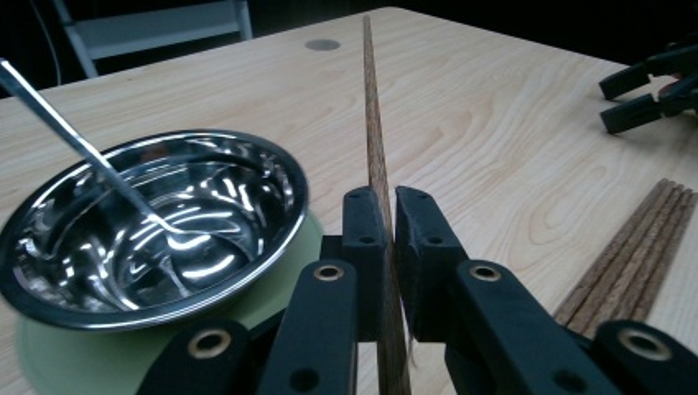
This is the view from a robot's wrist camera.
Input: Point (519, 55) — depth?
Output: 494 millimetres
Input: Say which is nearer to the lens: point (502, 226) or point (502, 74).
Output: point (502, 226)
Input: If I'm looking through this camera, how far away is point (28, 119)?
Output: 330 millimetres
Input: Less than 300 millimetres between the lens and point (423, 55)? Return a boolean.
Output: false
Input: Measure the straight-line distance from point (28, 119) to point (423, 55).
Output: 445 millimetres
